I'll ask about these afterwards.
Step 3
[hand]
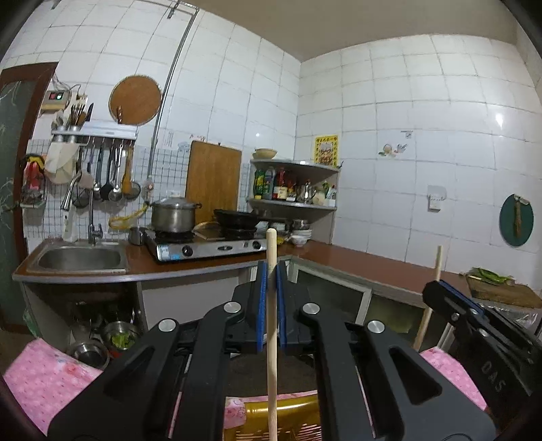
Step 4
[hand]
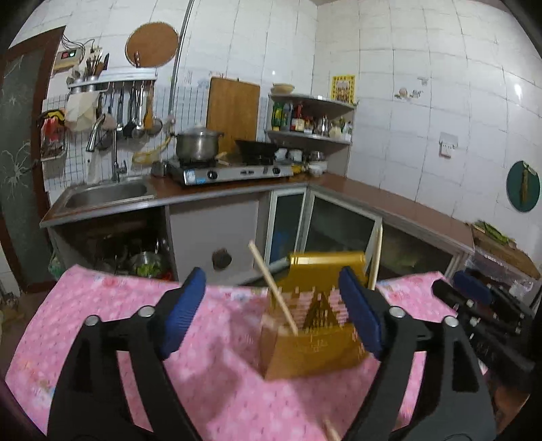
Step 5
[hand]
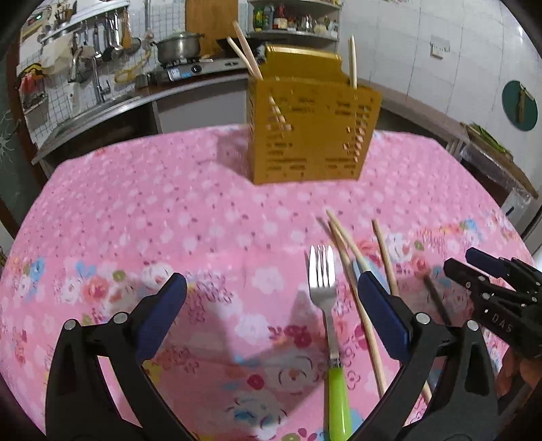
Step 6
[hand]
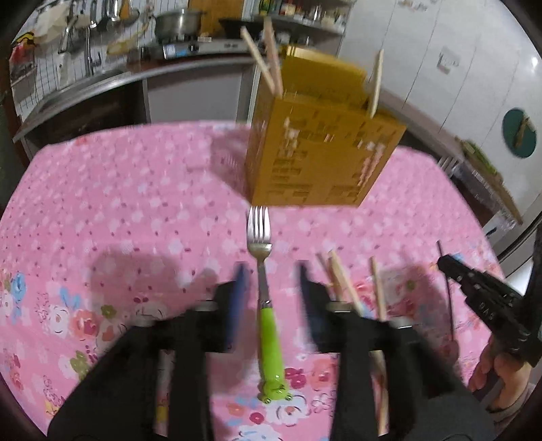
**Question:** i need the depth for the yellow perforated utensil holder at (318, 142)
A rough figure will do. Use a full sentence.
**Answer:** The yellow perforated utensil holder at (318, 142) appears at a camera distance of 0.2m.

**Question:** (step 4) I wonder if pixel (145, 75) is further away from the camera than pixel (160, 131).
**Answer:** no

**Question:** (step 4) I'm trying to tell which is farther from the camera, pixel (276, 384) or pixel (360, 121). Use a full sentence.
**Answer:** Comparing how far pixel (276, 384) and pixel (360, 121) are from the camera, the farther is pixel (360, 121).

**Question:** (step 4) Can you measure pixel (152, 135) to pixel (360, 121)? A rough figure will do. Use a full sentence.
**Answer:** distance from pixel (152, 135) to pixel (360, 121) is roughly 1.6m

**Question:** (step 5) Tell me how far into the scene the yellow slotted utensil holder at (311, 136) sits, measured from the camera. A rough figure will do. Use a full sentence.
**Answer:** From the lens, the yellow slotted utensil holder at (311, 136) is about 0.2m away.

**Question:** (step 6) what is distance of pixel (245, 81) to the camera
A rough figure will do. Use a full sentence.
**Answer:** The distance between the lens and pixel (245, 81) is 1.0m.

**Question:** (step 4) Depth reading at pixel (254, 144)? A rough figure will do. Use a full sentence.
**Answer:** From where the picture was taken, pixel (254, 144) is about 1.2m away.

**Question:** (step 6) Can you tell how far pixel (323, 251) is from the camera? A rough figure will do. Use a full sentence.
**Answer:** Pixel (323, 251) appears at a camera distance of 0.2m.

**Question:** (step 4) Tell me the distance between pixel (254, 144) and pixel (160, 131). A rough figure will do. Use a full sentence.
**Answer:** Pixel (254, 144) and pixel (160, 131) are 0.6m apart.

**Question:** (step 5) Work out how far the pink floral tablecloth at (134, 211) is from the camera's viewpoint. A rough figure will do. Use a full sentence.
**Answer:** The camera's distance to the pink floral tablecloth at (134, 211) comes out to 0.2m.

